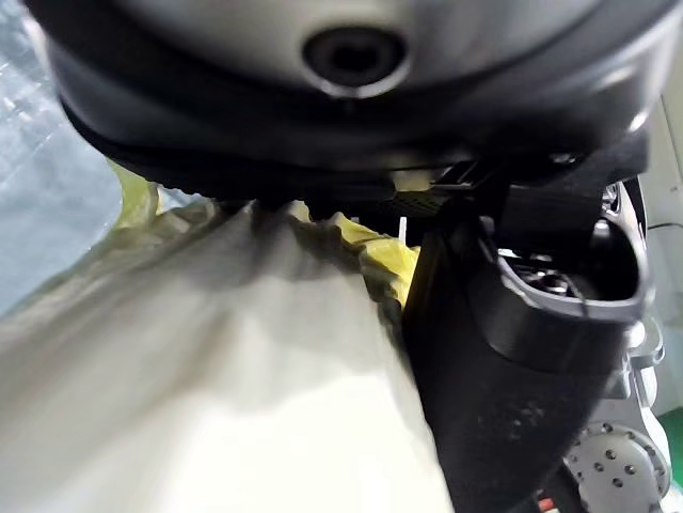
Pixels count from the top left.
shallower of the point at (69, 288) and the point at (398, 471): The point at (398, 471)
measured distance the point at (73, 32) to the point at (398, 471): 77 mm
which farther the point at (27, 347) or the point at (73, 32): The point at (27, 347)
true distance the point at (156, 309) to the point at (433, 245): 55 mm
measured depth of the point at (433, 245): 62 mm
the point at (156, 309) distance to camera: 62 mm
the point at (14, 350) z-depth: 63 mm
